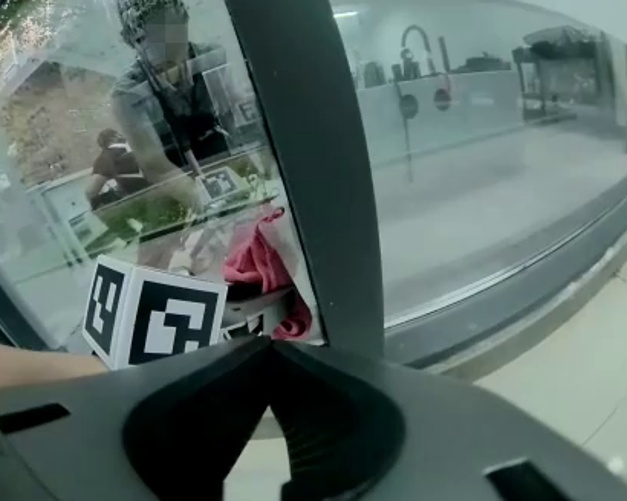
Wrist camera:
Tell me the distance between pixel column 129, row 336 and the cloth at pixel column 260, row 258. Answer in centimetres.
16 cm.
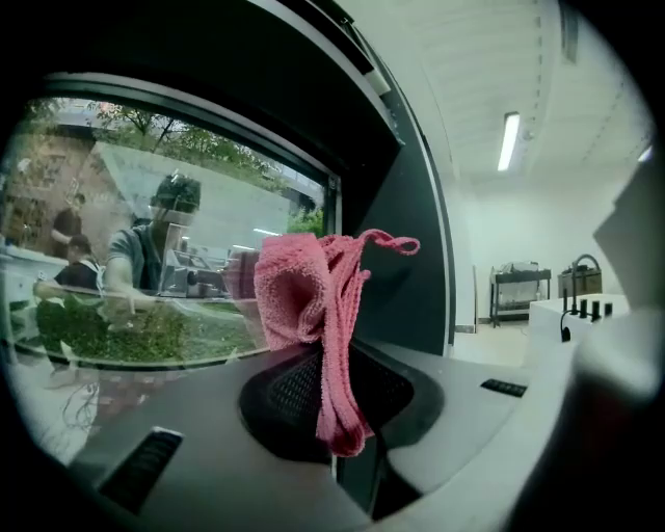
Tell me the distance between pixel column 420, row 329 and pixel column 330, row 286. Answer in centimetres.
8 cm.
